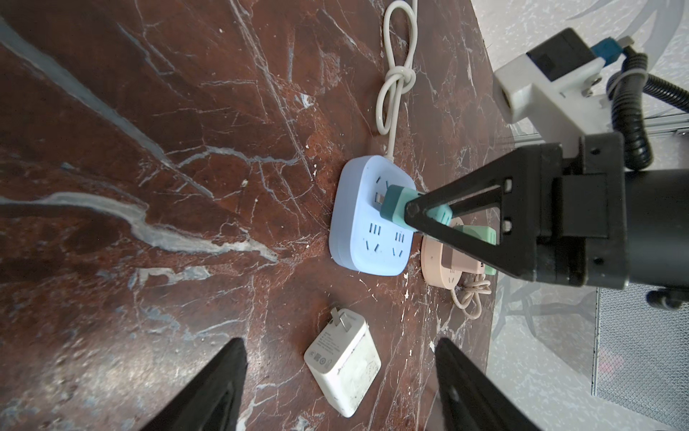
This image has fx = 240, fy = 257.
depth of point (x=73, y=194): 106 mm
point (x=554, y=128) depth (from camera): 158 mm
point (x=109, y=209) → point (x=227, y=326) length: 89 mm
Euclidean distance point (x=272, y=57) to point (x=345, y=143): 86 mm
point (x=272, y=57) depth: 168 mm
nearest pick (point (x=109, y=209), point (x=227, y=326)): point (x=109, y=209)
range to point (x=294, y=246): 189 mm
